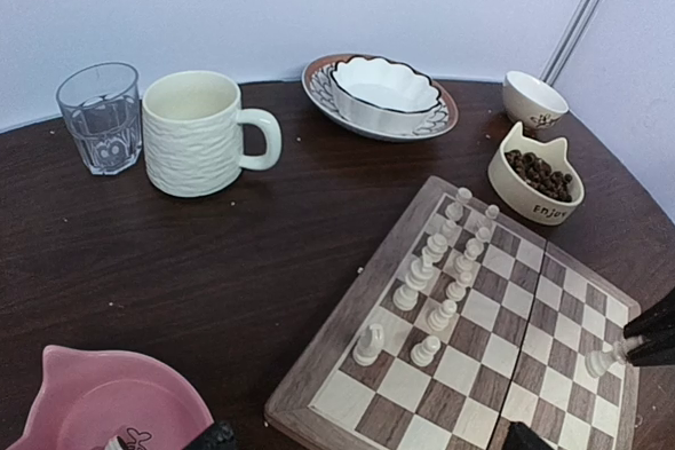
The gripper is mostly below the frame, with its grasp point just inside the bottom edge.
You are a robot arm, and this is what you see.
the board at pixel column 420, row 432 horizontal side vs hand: right
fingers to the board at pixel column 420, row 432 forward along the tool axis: 0.098 m
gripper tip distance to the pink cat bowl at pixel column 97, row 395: 0.217 m
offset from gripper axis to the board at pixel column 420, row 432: right by 0.033 m and down by 0.120 m
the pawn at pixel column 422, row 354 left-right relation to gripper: right
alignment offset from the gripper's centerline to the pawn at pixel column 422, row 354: right by 0.036 m and down by 0.088 m
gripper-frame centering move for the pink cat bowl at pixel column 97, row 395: left by 0.182 m and down by 0.088 m
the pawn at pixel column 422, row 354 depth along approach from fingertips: 0.141 m
